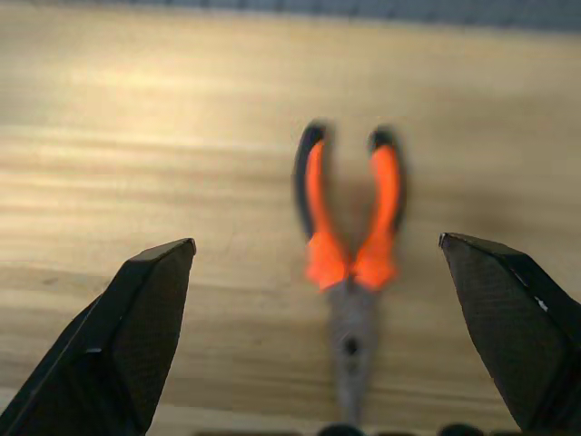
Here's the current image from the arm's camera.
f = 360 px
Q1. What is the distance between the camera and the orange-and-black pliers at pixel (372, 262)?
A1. Close to 0.178 meters.

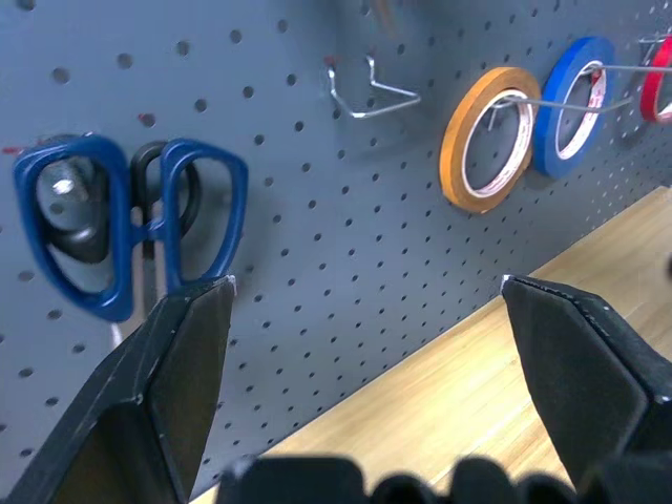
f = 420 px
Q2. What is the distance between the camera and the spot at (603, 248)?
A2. Close to 0.486 meters.

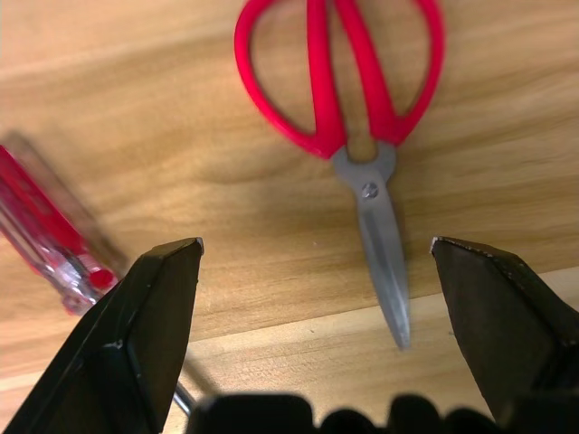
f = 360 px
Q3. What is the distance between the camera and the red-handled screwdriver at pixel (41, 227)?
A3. Close to 0.151 meters.

